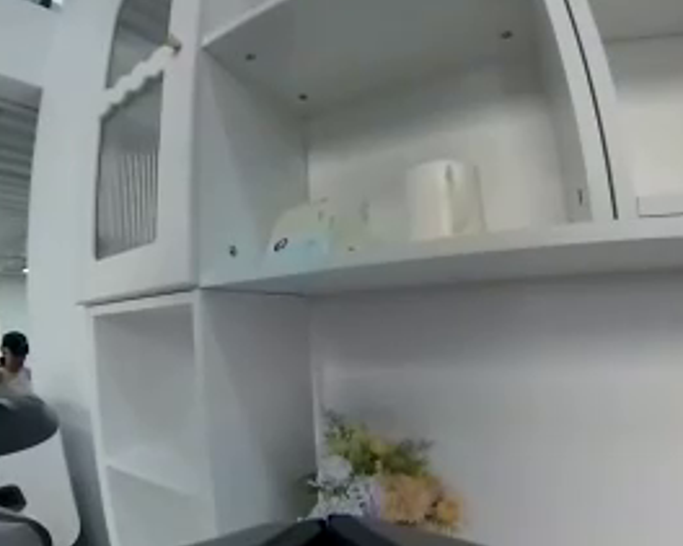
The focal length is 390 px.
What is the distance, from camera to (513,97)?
0.55 meters

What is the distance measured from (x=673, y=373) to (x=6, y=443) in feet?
4.67

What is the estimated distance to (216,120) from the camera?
527mm

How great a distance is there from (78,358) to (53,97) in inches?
48.15

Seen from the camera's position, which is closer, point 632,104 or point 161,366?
point 632,104

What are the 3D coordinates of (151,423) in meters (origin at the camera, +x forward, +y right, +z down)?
(0.646, -0.357, 0.272)

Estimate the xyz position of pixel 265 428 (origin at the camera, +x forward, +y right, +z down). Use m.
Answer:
(0.540, -0.114, 0.228)

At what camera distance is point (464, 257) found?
35.4 cm

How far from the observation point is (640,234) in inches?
10.39

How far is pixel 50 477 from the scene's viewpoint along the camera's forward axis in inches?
33.80

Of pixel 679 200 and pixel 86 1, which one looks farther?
pixel 86 1

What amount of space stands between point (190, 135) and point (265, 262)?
0.21 m

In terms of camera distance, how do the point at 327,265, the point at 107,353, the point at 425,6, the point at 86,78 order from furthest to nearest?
the point at 86,78, the point at 107,353, the point at 425,6, the point at 327,265

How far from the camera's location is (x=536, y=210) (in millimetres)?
529

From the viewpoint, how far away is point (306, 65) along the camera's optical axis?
59.7cm

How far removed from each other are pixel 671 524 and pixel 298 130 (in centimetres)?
86.1

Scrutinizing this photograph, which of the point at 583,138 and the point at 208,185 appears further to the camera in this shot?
the point at 208,185

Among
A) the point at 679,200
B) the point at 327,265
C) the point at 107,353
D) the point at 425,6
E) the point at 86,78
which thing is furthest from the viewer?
the point at 86,78

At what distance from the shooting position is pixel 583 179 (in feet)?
1.02

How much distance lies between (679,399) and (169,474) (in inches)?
29.92

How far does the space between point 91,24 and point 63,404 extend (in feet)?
4.93

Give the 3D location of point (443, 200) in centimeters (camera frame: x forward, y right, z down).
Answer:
(40.9, 10.7, -7.8)

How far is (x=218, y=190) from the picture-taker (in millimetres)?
516
